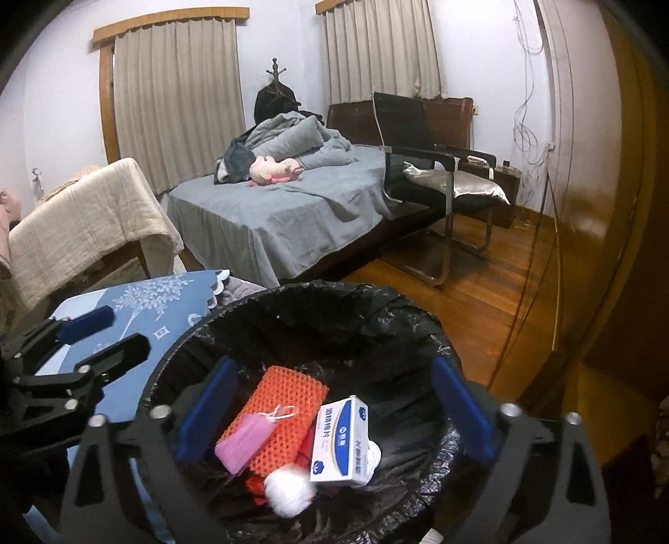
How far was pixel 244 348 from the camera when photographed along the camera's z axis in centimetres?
33.9

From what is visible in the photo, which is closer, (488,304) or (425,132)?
(488,304)

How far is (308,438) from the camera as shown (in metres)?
0.270

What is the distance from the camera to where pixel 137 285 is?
0.439m

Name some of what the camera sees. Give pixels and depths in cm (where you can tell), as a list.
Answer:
- white crumpled wad (288, 488): 20.8 cm
- black bag (376, 305): 30.3 cm
- beige draped chair (83, 226)
- pink face mask (247, 442): 24.2 cm

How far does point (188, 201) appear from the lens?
4.523ft

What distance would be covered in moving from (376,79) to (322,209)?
218.7 centimetres

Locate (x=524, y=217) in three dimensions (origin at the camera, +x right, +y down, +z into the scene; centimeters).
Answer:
(172.4, -61.7, 180.8)

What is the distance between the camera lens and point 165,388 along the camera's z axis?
0.235 metres

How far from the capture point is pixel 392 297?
0.297m

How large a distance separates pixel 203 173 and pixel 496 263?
9.431ft

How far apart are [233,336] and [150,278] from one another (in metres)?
0.678

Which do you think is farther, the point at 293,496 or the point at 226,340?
the point at 226,340

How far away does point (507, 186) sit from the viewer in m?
1.662

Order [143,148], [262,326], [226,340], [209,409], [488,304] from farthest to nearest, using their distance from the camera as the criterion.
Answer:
1. [143,148]
2. [488,304]
3. [262,326]
4. [226,340]
5. [209,409]

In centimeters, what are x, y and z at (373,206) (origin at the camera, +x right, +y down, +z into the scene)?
(19.5, -39.5, 124.6)

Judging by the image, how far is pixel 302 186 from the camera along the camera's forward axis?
109.4cm

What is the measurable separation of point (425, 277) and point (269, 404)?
3.534 feet
